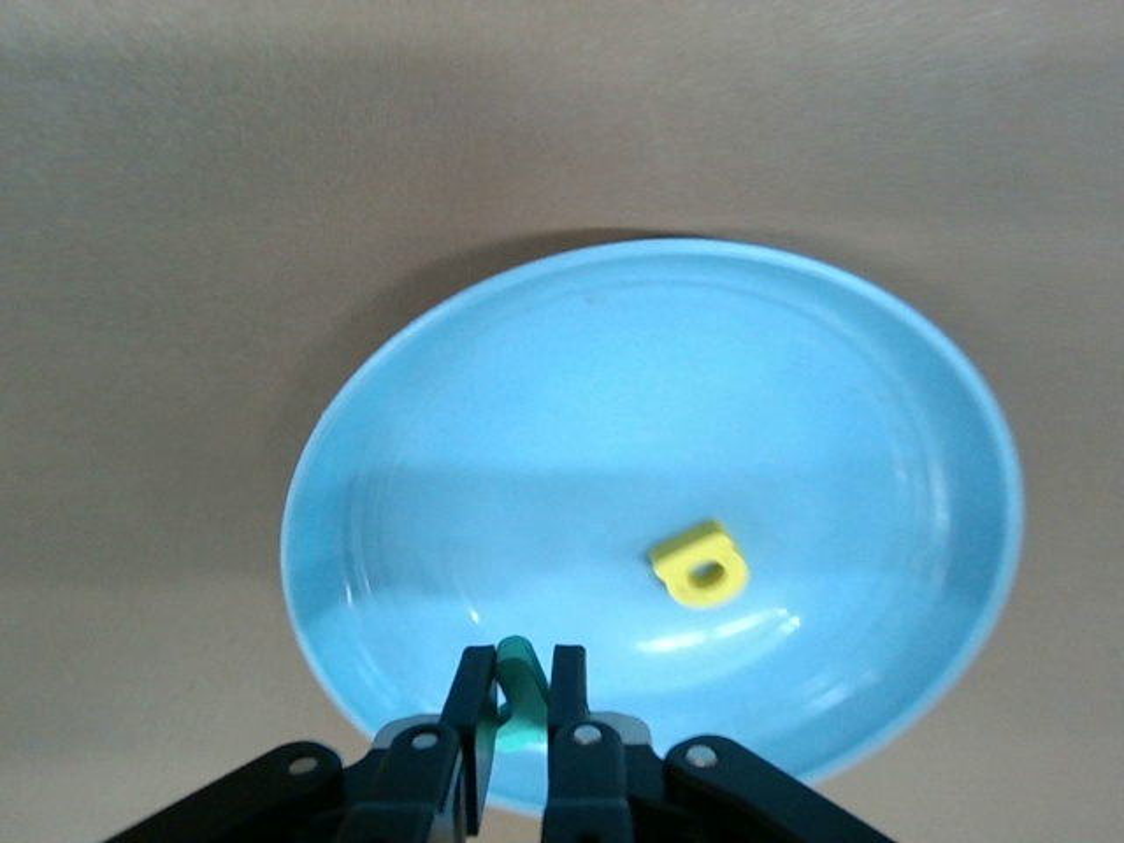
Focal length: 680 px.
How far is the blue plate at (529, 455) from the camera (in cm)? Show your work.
Real span: about 19.0 cm
Edge pixels: (300, 461), (1019, 539)
Apparent span = sqrt((1019 - 300)^2 + (539 - 461)^2) = 723 px
Distance = focal length * real span / apparent span = 680 * 19.0 / 723 = 17.9 cm
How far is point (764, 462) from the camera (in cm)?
19.1
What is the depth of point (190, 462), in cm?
19.0
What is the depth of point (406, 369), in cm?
16.9
